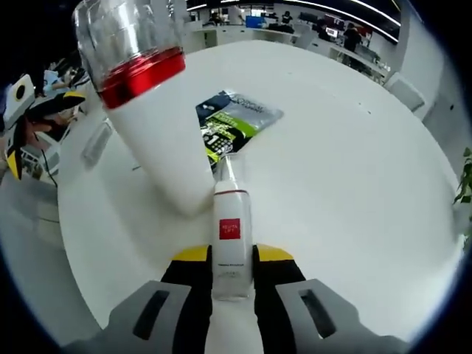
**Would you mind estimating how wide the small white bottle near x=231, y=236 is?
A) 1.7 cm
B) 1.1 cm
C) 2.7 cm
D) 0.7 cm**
C) 2.7 cm

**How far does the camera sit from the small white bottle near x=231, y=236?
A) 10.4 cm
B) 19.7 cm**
A) 10.4 cm

